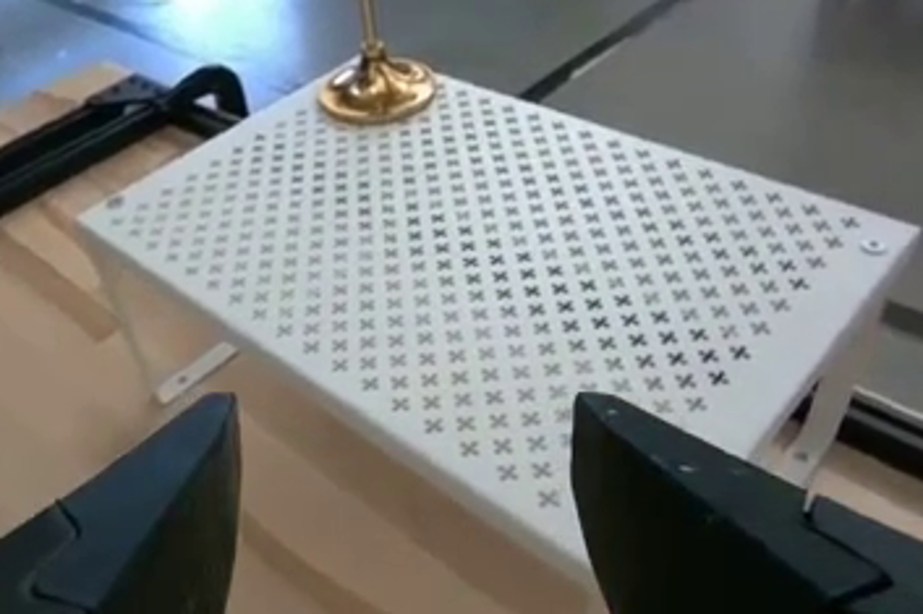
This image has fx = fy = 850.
| the gold candlestick @ (380,90) forward separation from the gripper tips along the approach axis | 383 mm. |
